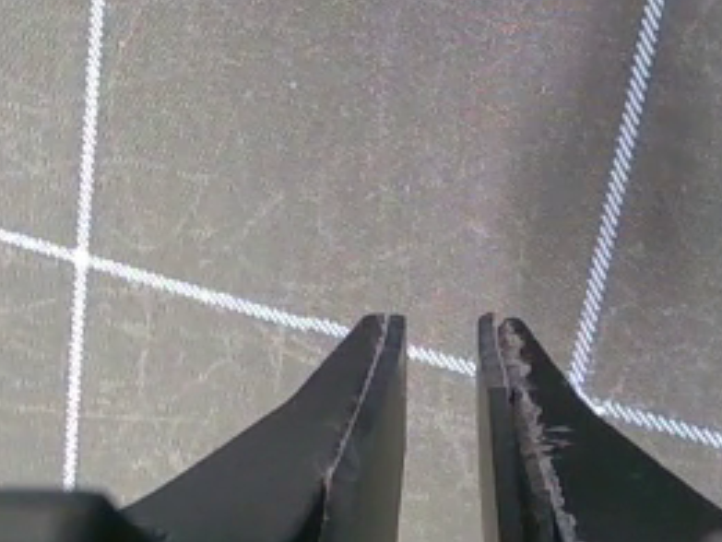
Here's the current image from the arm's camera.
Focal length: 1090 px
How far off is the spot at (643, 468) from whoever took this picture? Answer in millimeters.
91 mm
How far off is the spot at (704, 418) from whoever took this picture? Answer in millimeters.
191 mm
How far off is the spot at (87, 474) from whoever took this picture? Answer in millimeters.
254 mm
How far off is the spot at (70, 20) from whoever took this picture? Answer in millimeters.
223 mm
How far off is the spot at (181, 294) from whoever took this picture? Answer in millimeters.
230 mm
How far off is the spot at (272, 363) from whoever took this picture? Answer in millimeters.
226 mm
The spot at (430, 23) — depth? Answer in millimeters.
192 mm
